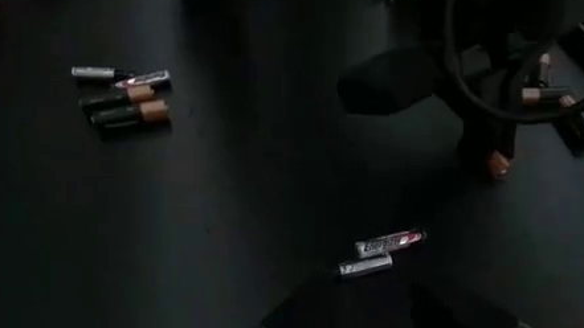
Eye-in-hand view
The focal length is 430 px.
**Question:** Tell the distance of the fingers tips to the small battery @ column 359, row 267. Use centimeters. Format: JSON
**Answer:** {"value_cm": 13.5}

